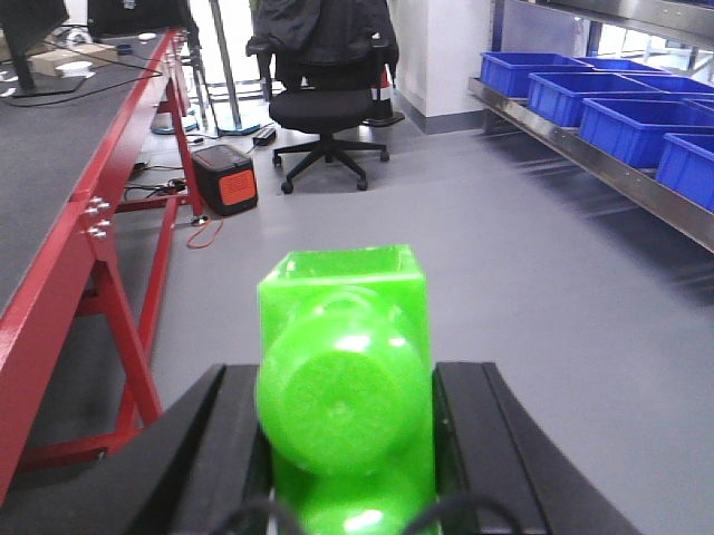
### Give me the depth of the green block at (340, 336). Round it.
Approx. 0.1 m

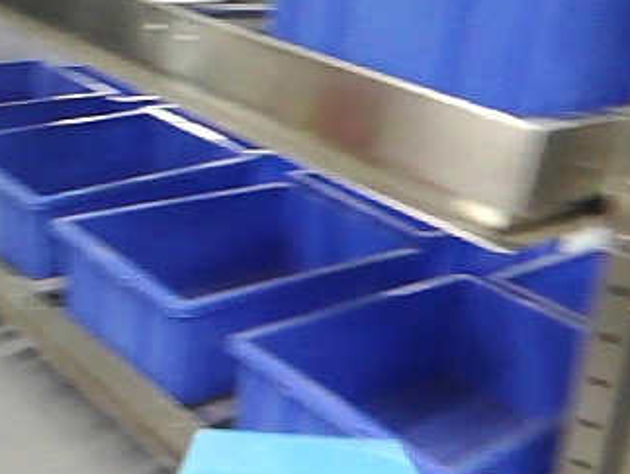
### Give me the depth of point (601, 402). Round it.
Approx. 0.9 m

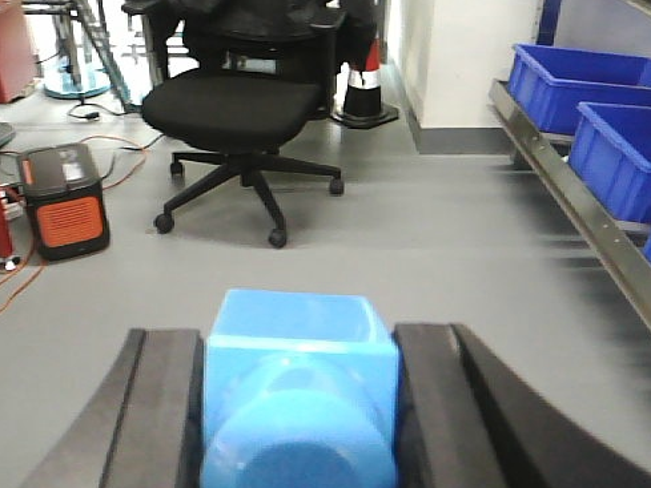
### Give me the depth of point (424, 28). Round it.
Approx. 2.4 m

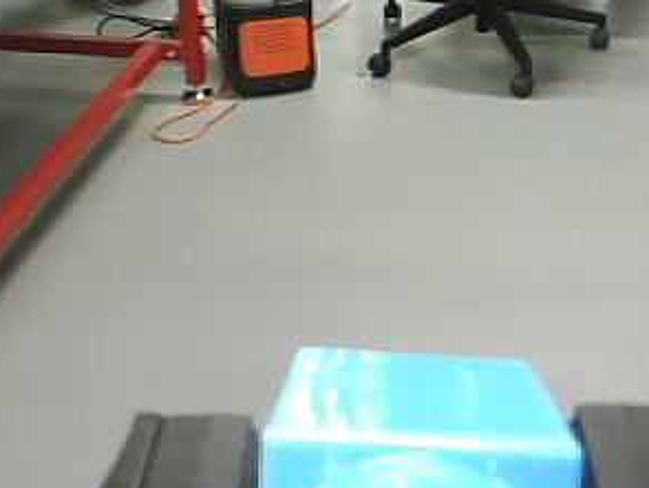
### Give me the depth of point (389, 391). Round it.
Approx. 0.1 m

